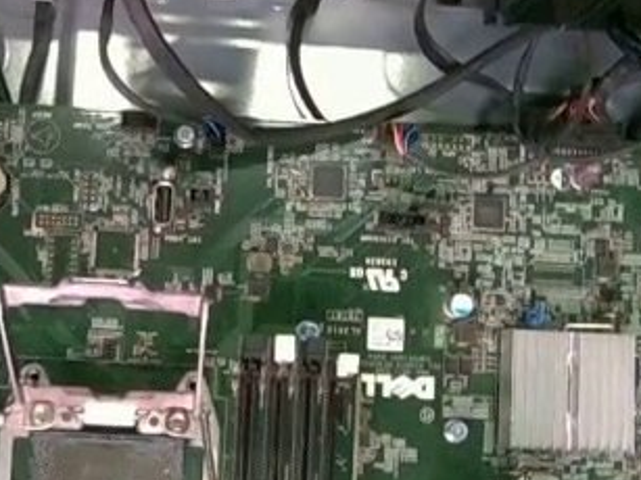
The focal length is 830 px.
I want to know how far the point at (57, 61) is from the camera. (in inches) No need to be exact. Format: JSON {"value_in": 12}
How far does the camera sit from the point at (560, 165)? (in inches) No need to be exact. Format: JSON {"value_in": 12}
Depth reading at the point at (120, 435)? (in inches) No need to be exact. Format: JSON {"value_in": 11}
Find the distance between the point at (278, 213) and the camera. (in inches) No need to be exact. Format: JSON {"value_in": 12}
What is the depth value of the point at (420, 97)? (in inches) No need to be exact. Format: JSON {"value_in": 12}
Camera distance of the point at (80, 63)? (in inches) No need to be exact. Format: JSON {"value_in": 12}
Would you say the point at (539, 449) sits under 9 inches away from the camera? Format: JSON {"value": false}
